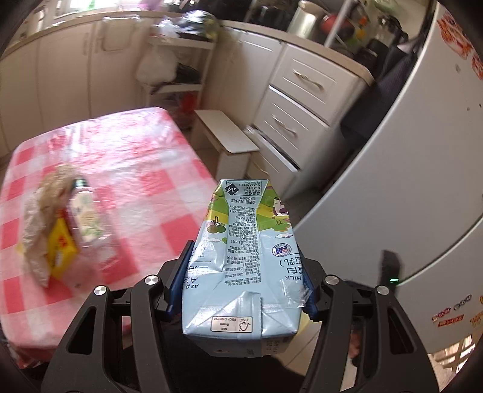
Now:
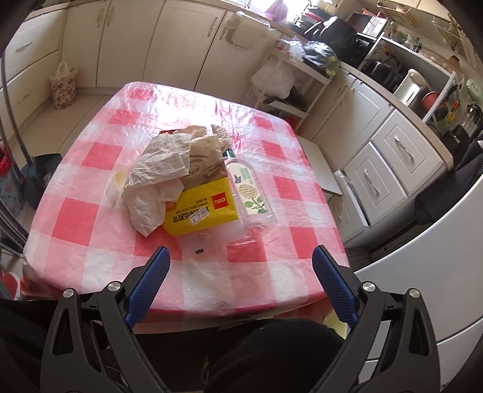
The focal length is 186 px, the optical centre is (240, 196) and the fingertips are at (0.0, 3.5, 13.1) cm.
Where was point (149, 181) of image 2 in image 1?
[30, 243]
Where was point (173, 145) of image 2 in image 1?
[35, 205]
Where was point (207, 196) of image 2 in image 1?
[57, 241]
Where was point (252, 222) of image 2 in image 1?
[95, 247]
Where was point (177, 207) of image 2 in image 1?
[50, 256]
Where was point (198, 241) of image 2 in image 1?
[71, 278]
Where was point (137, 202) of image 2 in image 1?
[32, 264]
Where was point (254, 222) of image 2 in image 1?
[98, 246]
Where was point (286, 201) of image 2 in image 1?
[155, 198]
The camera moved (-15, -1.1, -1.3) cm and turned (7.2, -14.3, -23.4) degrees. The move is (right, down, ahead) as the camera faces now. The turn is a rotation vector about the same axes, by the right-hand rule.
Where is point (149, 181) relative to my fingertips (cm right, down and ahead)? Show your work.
Match in image 1: (30, 243)
Lens distortion: too large to triangulate
Depth: about 19.5 cm
Right of the camera: about -10.3 cm
Down from the camera: about -1.7 cm
From the fingertips = (right, down, depth) - fingertips = (-10.3, -1.7, 19.5) - (0.0, 3.5, 13.1) = (-10.3, -5.2, 6.4) cm
Between the fingers? no
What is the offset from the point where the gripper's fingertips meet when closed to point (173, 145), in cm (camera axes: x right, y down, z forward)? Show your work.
Match in image 1: (35, 205)
Lens distortion: too large to triangulate
Depth: about 21.7 cm
Right of the camera: about -8.4 cm
Down from the camera: about -6.4 cm
From the fingertips = (right, down, depth) - fingertips = (-8.4, -6.4, 21.7) - (0.0, 3.5, 13.1) = (-8.4, -9.9, 8.6) cm
Between the fingers? no
